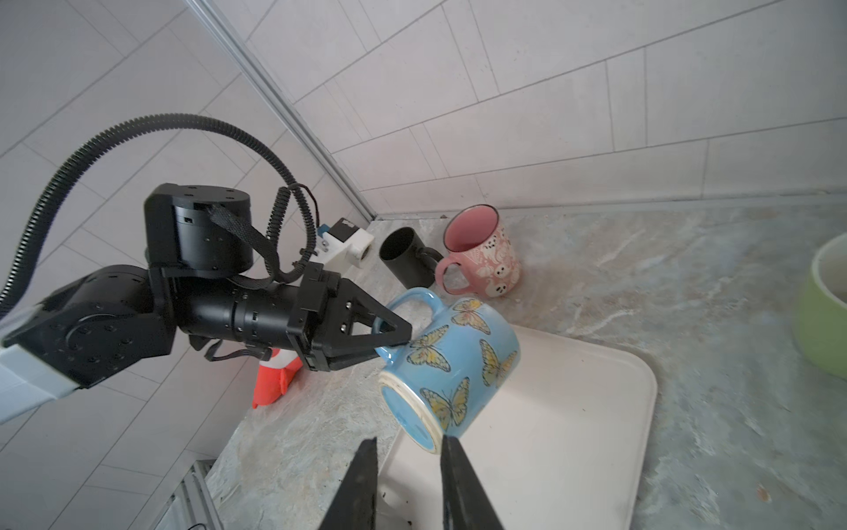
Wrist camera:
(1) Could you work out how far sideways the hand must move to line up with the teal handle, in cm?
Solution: It's 2.5cm to the left.
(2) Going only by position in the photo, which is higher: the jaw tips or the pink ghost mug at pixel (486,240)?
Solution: In the photo, the pink ghost mug at pixel (486,240) appears higher than the jaw tips.
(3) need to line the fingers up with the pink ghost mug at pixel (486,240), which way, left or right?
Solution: The pink ghost mug at pixel (486,240)? right.
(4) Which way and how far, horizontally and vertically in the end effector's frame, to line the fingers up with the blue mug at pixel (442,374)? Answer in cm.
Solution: Shift 2.5cm to the right and 8.6cm down.
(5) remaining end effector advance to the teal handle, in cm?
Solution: Around 16.0cm to go.
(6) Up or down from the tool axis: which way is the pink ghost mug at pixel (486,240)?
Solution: It's down in the gripper's frame.
